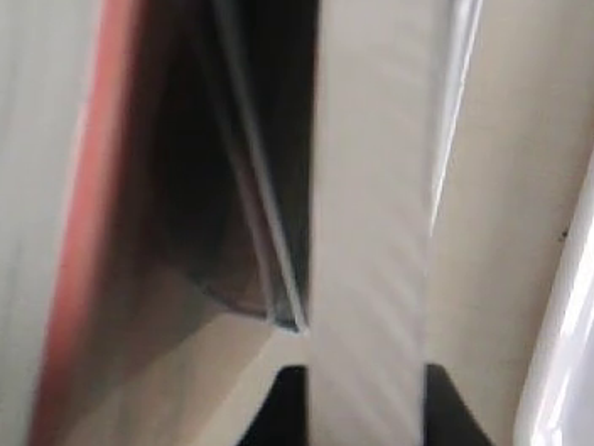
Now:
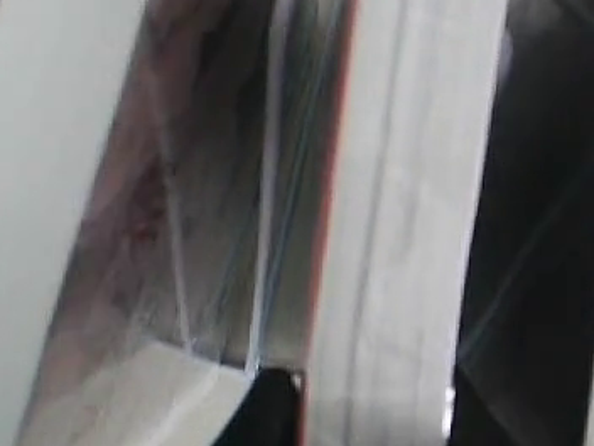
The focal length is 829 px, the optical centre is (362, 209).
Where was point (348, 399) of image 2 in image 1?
moved
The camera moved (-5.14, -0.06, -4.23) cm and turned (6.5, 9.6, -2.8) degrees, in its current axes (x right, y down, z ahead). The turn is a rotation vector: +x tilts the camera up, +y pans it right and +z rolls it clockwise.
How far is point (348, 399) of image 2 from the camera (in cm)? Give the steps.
Match in image 1: it moved, so can't triangulate
Depth ≈ 8.5 cm
